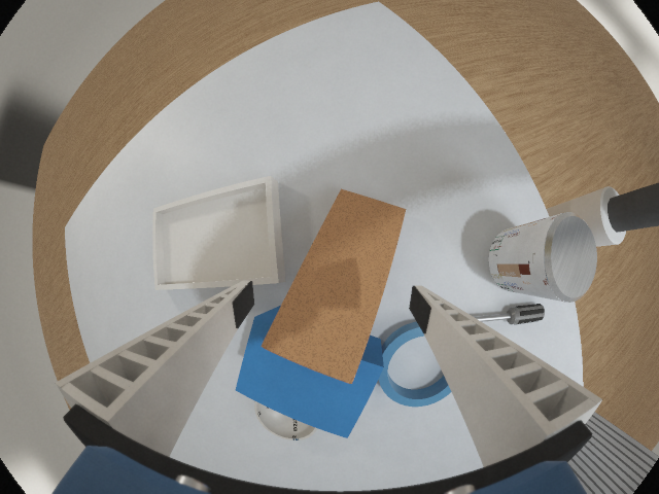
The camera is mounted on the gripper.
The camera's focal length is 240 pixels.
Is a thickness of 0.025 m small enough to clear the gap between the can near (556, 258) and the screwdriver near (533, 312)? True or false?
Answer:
false
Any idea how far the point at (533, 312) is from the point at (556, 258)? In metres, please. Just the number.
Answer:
0.118
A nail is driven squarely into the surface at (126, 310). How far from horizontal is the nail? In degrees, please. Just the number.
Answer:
90
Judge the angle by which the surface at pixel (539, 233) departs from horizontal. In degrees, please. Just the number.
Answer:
90
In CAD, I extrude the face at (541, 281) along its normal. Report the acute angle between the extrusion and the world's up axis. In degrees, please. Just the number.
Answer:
90
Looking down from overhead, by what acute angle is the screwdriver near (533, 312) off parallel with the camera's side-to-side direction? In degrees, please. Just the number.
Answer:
1
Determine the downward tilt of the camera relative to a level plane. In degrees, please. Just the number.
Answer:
80
